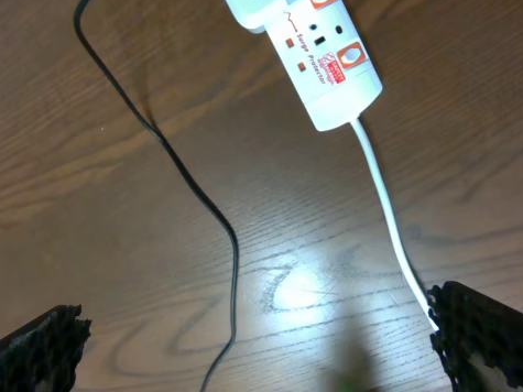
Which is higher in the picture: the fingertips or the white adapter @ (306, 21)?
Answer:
In the picture, the white adapter @ (306, 21) appears higher than the fingertips.
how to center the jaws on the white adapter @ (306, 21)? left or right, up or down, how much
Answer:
Move 5.0 cm right and 7.7 cm up to align with the white adapter @ (306, 21).
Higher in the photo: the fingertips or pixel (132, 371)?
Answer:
The fingertips are higher in the photo.
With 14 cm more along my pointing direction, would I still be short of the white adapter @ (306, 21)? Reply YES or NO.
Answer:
YES.
